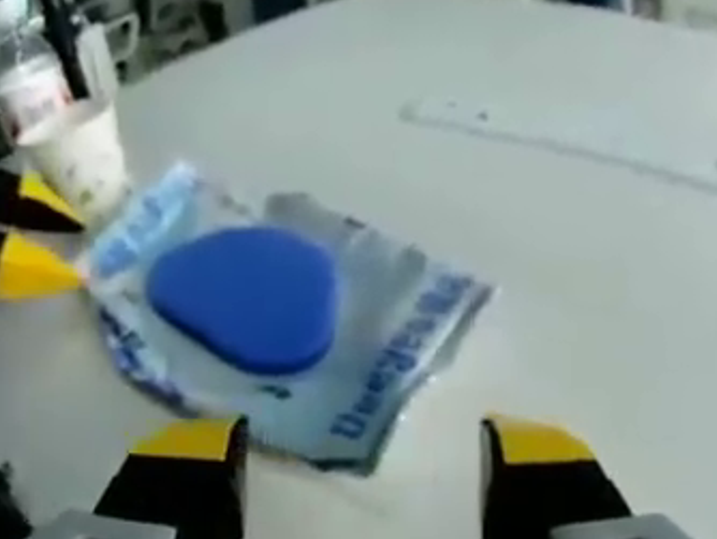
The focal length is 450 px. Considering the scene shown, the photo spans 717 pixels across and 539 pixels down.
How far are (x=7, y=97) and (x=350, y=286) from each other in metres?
0.284

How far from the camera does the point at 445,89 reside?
0.391 meters

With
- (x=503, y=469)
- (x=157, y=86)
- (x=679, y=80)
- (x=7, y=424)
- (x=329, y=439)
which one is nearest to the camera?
(x=503, y=469)

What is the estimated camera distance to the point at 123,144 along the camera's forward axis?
39.3 centimetres

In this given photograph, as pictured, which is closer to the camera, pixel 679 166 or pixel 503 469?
pixel 503 469

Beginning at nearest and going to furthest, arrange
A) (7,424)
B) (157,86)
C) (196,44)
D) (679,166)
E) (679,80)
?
(7,424) < (679,166) < (679,80) < (157,86) < (196,44)

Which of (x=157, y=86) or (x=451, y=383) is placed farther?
(x=157, y=86)

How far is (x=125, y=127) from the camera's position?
0.429 m

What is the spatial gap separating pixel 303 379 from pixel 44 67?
0.289 m

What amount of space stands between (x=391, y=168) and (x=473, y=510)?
0.719 feet

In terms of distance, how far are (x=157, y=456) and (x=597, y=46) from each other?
1.985 feet

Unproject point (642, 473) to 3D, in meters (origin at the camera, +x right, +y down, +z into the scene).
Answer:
(0.101, 0.076, 0.128)

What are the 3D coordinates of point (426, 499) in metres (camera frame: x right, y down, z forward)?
(0.023, 0.078, 0.139)

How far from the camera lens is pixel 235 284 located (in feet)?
0.691

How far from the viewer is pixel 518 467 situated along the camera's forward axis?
0.285 ft

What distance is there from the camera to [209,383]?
0.580ft

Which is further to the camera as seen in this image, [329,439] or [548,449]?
[329,439]

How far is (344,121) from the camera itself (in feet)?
1.179

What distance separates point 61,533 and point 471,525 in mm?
120

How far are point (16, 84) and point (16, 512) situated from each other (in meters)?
0.278

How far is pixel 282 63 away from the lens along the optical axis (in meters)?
0.513

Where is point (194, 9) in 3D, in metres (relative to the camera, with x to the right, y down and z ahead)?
(-1.581, -2.439, 3.616)

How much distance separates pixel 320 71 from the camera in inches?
18.46
